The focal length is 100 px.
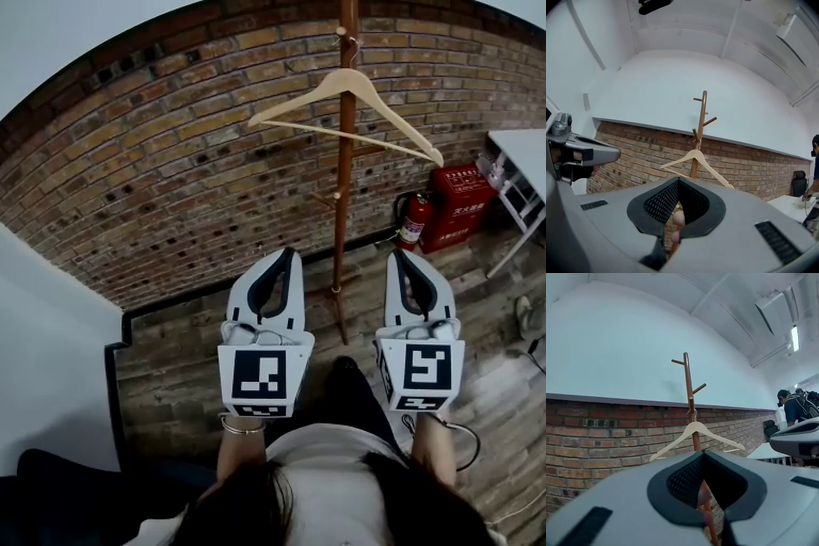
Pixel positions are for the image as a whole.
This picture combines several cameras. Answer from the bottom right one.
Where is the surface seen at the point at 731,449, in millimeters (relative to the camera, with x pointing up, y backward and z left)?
(-455, -971, -532)

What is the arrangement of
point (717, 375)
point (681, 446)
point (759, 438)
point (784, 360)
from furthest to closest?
point (784, 360) → point (759, 438) → point (717, 375) → point (681, 446)

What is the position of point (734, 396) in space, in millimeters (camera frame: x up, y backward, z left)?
(163, -1111, -649)

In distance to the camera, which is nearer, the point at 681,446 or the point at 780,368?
the point at 681,446

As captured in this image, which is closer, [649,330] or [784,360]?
[649,330]

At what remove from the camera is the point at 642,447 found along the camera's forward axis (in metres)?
0.61

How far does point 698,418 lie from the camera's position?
0.90 meters

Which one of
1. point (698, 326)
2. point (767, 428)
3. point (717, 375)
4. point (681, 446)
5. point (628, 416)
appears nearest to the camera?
point (628, 416)

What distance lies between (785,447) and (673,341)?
107.0 cm

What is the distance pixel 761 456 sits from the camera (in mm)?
920

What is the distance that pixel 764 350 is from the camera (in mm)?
2175

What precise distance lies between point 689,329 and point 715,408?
1094 mm

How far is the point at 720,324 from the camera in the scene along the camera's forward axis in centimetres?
156.3

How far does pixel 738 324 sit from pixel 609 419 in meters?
2.73

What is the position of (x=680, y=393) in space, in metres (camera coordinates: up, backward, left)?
(0.119, -0.713, 0.016)

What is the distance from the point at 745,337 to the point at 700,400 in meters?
2.51

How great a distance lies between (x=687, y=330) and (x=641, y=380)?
39.66 inches

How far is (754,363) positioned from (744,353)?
446 mm

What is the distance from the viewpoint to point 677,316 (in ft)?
3.50

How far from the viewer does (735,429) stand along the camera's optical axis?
112.3 cm

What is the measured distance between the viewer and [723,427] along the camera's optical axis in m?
1.03

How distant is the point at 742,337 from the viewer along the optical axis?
1834 mm
